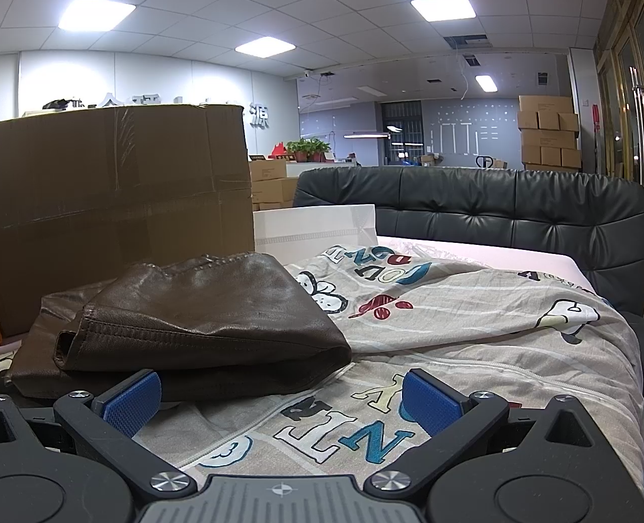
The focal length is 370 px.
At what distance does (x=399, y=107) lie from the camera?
593.1 cm

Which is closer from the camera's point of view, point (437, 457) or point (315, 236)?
point (437, 457)

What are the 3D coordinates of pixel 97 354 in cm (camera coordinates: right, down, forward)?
(-12.7, 5.2, 18.2)

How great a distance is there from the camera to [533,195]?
4.257 ft

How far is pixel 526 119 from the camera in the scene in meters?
3.07

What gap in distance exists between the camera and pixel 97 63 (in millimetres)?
3044

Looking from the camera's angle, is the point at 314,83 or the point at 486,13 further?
the point at 314,83

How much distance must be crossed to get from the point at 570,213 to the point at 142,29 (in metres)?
3.75

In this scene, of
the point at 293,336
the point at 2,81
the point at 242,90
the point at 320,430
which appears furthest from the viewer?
the point at 242,90

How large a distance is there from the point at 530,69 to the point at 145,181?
545.9 cm

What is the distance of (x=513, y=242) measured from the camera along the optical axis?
1.34 meters

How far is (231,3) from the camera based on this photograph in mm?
2708

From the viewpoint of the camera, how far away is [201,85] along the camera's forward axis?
13.692ft

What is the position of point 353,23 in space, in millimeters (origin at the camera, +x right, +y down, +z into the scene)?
(389, -2511, 3396)

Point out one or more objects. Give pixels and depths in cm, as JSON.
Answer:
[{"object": "black padded headboard", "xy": [492, 208], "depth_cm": 142.1}, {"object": "white box", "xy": [317, 237], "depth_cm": 65.2}, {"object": "sheet", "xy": [444, 339], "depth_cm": 28.2}]

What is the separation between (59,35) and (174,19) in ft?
3.72

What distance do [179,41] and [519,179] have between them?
3701 millimetres

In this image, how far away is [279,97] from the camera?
5.27 m
